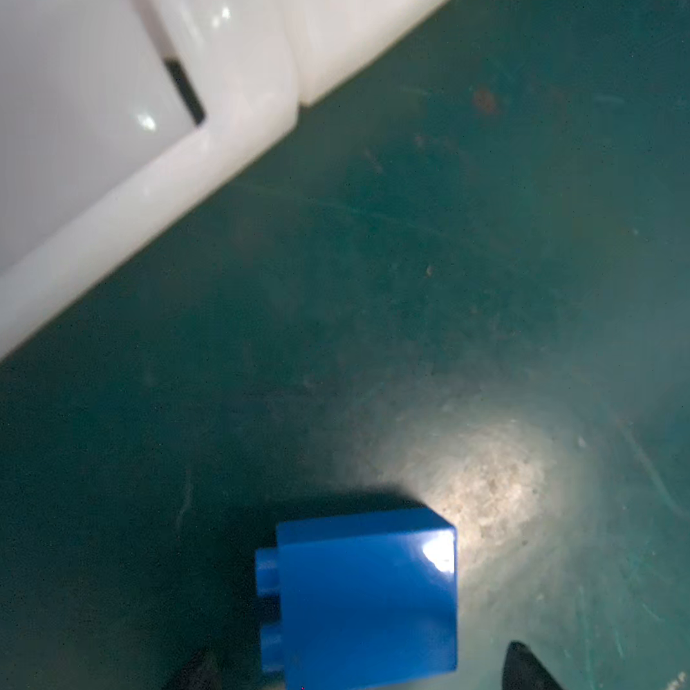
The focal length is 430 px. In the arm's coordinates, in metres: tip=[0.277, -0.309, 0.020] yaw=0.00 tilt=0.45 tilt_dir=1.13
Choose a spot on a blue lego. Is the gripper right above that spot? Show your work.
Blue lego: pixel (360, 573)
Where the gripper would land: (355, 649)
Error right in the picture ≈ 0.001 m
Error up in the picture ≈ 0.016 m
Picture right, in the arm's axes = (cos(yaw), sin(yaw)) = (cos(0.00), sin(0.00)) = (1.000, 0.000)
Picture up, in the arm's axes = (-sin(yaw), cos(yaw)) = (0.000, 1.000)
Move = error right × picture right + error up × picture up = 0.001 × (1.000, 0.000) + 0.016 × (0.000, 1.000) = (0.001, 0.016) m
Goal = tip + move = (0.277, -0.309) + (0.001, 0.016) = (0.278, -0.293) m
Length of the move = √(0.001² + 0.016²) = 0.016 m
Lined up (within 0.02 m)? 0.016 < 0.02, so yes
